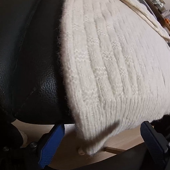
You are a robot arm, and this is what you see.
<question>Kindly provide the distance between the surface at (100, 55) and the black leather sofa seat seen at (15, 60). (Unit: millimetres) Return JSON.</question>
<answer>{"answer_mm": 91}</answer>
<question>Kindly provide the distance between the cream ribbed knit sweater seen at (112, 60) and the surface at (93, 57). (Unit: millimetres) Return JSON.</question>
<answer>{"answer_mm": 26}</answer>
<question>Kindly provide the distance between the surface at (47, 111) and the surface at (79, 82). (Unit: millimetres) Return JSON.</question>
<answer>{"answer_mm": 40}</answer>
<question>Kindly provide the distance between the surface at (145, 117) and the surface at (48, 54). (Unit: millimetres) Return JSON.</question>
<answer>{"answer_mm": 168}</answer>
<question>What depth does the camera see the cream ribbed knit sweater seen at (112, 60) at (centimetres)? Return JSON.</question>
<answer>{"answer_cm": 12.1}</answer>
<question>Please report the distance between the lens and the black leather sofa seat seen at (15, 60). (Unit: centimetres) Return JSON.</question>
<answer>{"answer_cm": 9.1}</answer>
